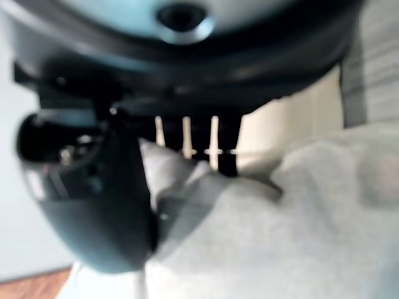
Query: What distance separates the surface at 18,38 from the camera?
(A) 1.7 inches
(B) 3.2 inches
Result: A
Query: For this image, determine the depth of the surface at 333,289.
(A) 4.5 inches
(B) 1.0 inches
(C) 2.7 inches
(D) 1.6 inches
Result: C
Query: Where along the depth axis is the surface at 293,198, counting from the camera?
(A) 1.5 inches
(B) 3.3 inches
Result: B
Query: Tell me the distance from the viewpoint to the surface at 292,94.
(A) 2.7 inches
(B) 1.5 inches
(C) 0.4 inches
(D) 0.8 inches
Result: A
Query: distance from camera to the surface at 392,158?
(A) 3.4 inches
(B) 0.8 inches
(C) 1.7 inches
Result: A
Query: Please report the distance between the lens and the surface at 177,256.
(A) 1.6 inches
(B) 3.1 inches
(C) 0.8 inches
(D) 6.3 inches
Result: B
